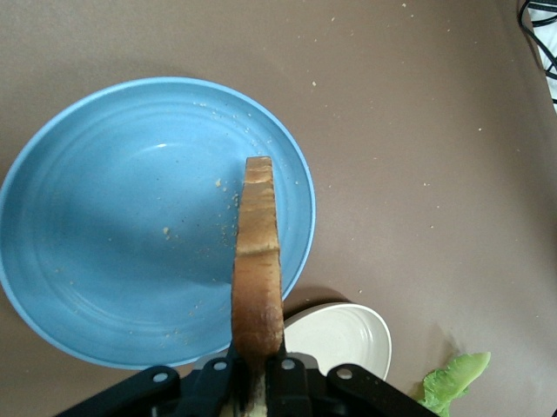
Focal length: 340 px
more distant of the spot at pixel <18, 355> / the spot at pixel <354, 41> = The spot at pixel <354, 41>.
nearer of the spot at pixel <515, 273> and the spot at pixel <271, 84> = The spot at pixel <271, 84>.
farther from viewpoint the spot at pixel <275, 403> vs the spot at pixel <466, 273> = The spot at pixel <466, 273>.
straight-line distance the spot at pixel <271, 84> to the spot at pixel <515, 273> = 0.511m.
